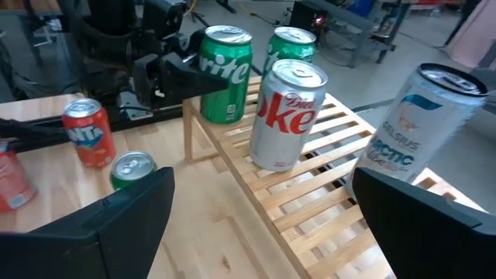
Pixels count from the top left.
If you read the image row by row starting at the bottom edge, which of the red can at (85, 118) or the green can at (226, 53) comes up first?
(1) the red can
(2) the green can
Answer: 1
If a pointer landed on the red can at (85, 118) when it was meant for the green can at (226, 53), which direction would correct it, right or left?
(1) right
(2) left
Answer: 1
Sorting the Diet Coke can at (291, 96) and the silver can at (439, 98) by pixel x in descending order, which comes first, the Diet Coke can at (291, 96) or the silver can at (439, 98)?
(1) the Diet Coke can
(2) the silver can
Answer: 2
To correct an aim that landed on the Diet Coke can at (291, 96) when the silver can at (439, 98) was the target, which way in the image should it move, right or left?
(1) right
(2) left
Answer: 1
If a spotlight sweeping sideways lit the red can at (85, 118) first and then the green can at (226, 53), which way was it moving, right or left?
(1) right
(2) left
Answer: 1
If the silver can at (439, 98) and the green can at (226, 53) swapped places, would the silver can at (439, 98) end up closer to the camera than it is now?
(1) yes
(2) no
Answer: 2
